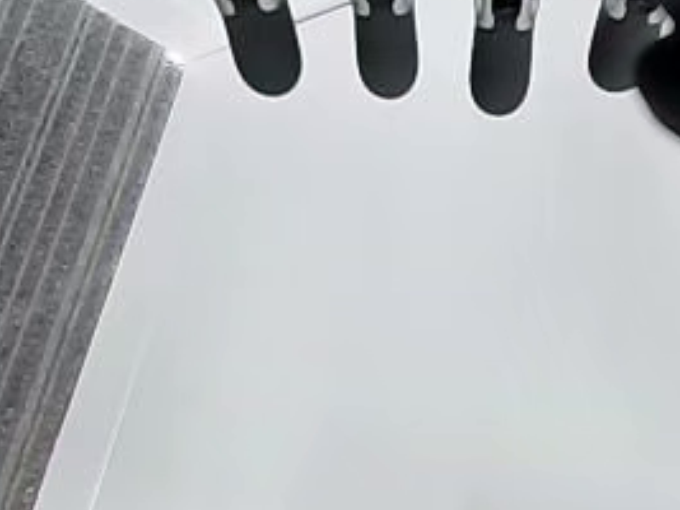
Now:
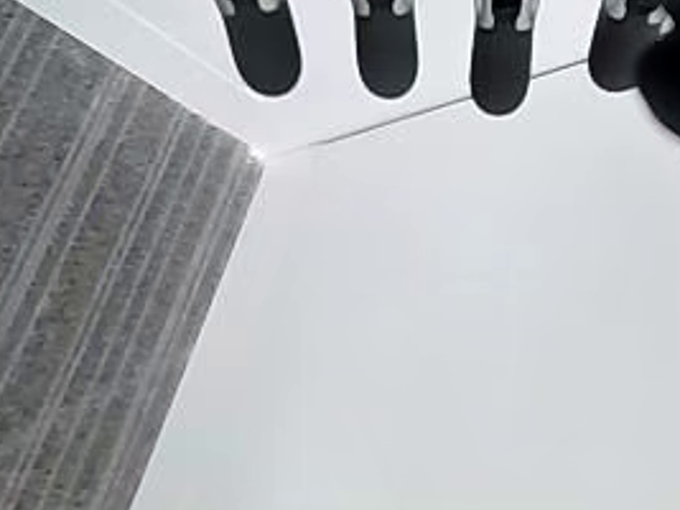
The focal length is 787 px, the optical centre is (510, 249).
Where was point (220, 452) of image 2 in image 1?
[151, 363]
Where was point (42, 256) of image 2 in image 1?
out of view
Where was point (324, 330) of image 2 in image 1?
[253, 234]
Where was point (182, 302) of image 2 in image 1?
[102, 213]
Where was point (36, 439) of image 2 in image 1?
out of view
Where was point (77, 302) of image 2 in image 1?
out of view
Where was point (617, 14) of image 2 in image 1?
on the gripper
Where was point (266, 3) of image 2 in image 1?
on the gripper
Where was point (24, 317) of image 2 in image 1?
out of view
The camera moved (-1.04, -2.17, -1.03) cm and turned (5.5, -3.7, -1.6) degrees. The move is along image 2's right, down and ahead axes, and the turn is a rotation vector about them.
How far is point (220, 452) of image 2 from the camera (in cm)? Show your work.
Match in image 1: (151, 363)
Lens distortion: small
Without the rotation = (151, 363) rotated by (-5.5, 3.7, 1.6) degrees = (201, 428)
Parallax in y = 428 - 452 = -24 px
Pixels from centre = 428 - 249 = 179 px
Depth = (focal length * move down - pixels from centre * move ahead) / parallax = (787 * (-2.17) - 179 * (-1.03)) / (-24) = (-1707.79 - (-184.37)) / (-24) = -1523.42 / (-24) = 63.5 cm
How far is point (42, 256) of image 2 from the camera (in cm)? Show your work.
Match in image 1: out of view, so can't triangulate
Depth by eye ~ 65.9 cm
